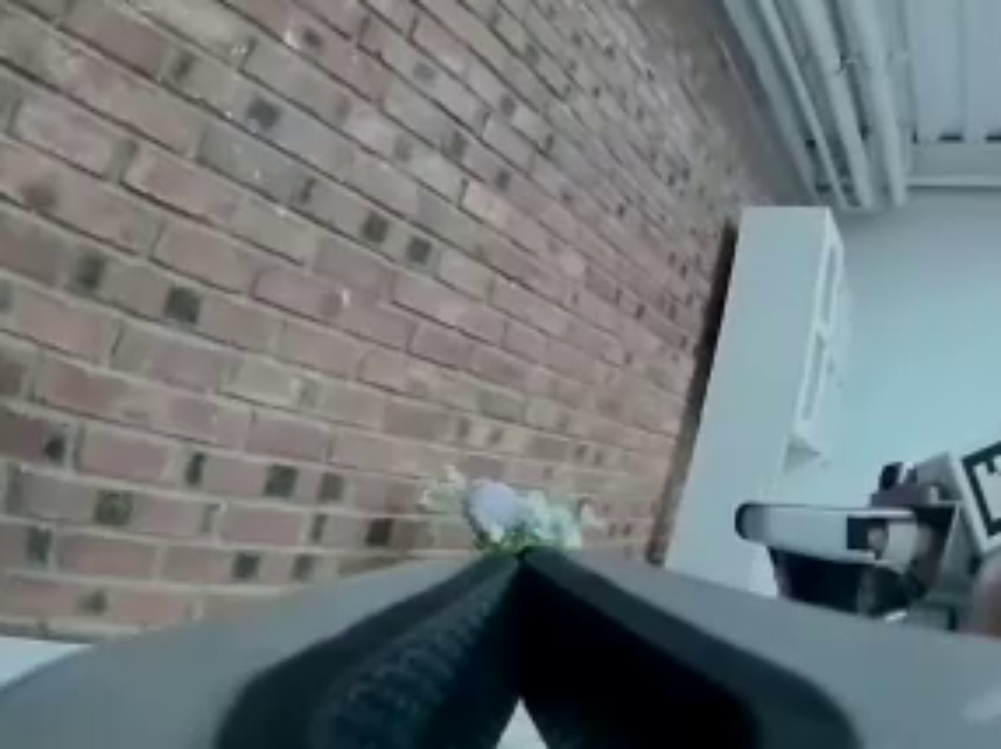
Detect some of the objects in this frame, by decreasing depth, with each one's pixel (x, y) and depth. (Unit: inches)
1. white cabinet: [775, 379]; 53.3 in
2. white flower bouquet: [502, 519]; 25.6 in

